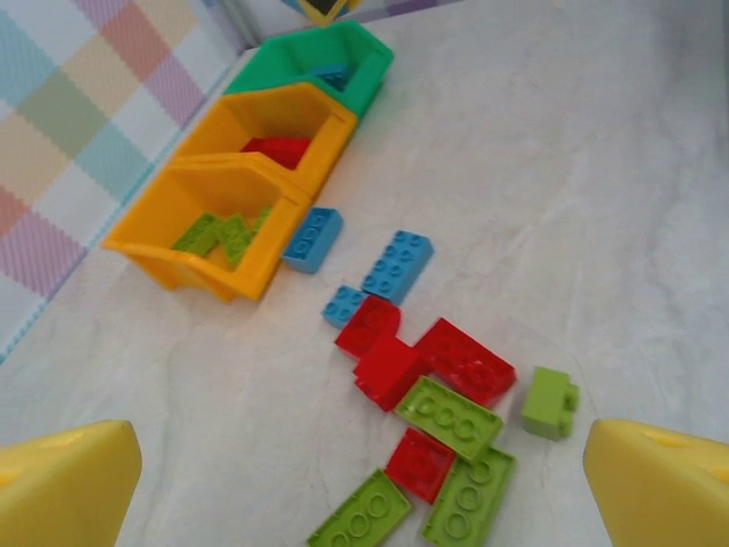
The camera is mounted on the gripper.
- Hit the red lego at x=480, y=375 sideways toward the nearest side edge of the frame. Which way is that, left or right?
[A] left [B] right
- B
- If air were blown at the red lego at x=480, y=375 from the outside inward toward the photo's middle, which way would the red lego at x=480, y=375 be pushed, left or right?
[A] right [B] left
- B
